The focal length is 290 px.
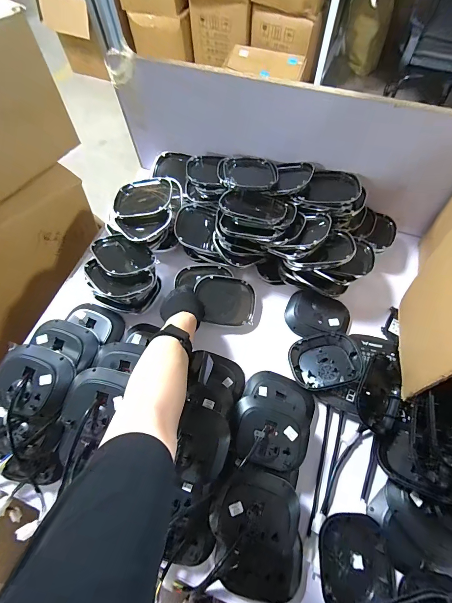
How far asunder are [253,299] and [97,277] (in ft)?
1.140

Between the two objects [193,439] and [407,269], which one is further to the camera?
[407,269]

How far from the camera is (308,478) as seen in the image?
21.16 inches

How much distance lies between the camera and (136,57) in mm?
628

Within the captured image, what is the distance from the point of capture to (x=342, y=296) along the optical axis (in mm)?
676

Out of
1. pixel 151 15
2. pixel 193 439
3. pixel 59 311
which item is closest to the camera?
pixel 193 439

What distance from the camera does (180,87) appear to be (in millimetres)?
708

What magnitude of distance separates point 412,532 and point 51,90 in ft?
3.965

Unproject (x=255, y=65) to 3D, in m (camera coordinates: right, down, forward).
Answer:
(0.191, -1.546, 1.896)

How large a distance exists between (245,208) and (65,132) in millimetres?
585

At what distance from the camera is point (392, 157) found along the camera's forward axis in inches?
29.24

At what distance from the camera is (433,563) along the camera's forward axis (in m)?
0.458

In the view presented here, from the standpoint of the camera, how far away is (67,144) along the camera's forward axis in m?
0.851

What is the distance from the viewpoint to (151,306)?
0.667 metres

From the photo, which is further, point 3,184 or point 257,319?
point 3,184

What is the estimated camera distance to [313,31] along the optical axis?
1.699 m

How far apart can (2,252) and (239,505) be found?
79.4 centimetres

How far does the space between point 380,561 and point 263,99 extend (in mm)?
1027

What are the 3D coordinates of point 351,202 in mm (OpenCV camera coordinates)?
(267, -210, 613)

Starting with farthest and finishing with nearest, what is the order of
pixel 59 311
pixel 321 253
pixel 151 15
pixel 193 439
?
pixel 151 15, pixel 59 311, pixel 321 253, pixel 193 439

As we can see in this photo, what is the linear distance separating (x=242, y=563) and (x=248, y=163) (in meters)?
0.792

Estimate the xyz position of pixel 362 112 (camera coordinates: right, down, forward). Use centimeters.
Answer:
(35.2, -49.1, 74.8)

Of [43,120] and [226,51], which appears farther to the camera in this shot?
[226,51]
